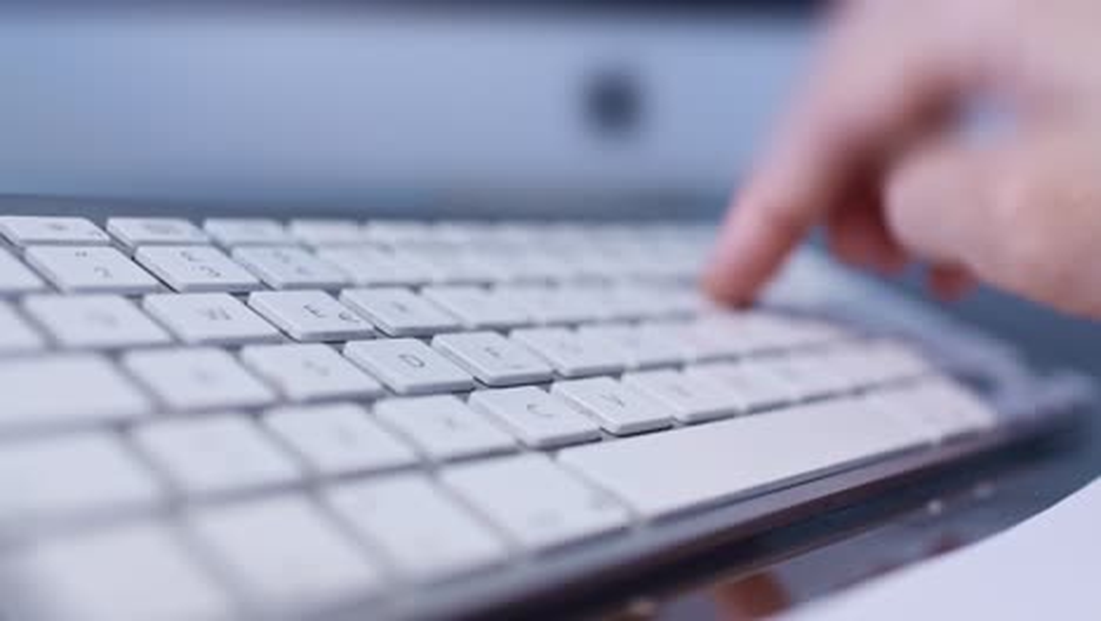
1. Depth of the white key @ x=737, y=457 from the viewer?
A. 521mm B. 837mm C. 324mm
C. 324mm
